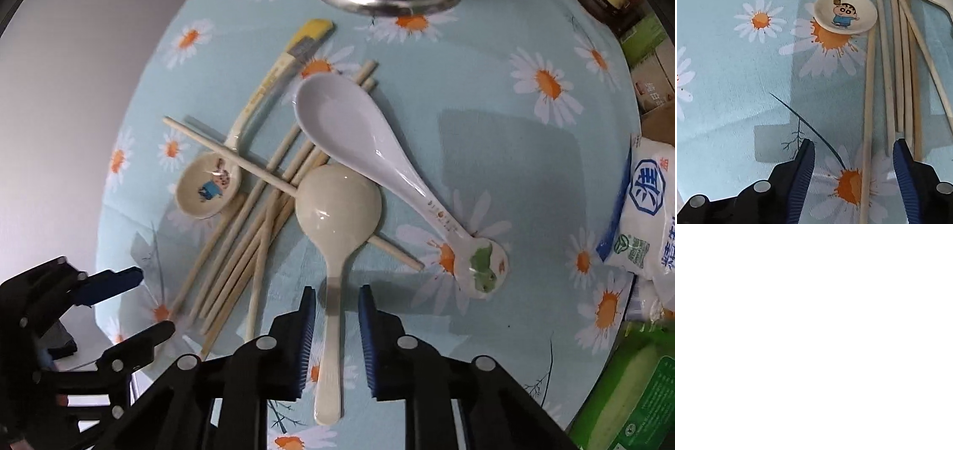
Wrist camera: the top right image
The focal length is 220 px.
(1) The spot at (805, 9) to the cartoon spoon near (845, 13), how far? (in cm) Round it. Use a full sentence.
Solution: A string stretched from the spot at (805, 9) to the cartoon spoon near (845, 13) would measure 3 centimetres.
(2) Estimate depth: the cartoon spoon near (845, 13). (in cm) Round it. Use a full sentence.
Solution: From the viewpoint of this photo, the cartoon spoon near (845, 13) is 15 centimetres away.
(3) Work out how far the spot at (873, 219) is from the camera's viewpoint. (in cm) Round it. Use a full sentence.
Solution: The z-distance from the camera to the spot at (873, 219) is 14 centimetres.
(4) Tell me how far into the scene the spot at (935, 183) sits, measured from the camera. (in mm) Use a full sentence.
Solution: The z-distance from the camera to the spot at (935, 183) is 73 millimetres.
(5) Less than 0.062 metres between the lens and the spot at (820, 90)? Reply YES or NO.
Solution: NO
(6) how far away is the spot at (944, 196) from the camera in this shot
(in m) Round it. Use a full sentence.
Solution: The camera is separated from the spot at (944, 196) by 0.06 metres.
